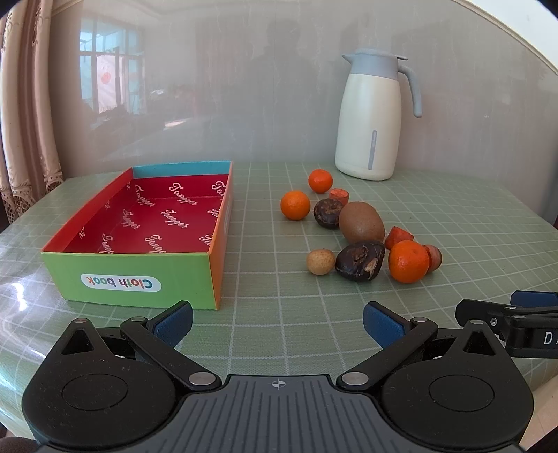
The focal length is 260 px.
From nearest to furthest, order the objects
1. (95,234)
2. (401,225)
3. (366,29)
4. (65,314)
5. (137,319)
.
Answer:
(137,319) < (65,314) < (95,234) < (401,225) < (366,29)

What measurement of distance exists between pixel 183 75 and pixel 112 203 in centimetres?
36.5

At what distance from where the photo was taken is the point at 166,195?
0.383 m

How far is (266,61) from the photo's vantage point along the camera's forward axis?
469 mm

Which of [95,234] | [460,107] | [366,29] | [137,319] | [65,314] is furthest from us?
[460,107]

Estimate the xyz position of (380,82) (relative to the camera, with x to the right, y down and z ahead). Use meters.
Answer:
(0.190, -0.295, 0.394)

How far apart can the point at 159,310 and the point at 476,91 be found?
33.50 inches

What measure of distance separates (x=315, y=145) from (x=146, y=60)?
45.8 centimetres

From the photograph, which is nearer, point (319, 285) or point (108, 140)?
point (319, 285)

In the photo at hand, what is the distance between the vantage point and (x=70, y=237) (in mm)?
205

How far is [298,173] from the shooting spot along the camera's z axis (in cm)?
50.5

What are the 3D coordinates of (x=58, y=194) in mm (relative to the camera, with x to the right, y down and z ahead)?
(-492, -103, 419)

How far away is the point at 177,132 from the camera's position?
539 millimetres

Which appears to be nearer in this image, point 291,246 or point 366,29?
point 291,246

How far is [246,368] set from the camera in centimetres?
16.0

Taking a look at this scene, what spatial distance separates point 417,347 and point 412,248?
0.177m

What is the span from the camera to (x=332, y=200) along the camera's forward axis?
333 millimetres

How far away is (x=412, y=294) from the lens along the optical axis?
8.81 inches

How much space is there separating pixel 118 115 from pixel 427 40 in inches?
31.07

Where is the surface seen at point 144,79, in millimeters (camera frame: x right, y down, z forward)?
(-312, -377, 463)

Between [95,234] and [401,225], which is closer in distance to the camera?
[95,234]

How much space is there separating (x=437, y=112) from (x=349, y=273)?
0.573 meters

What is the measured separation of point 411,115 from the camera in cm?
52.7
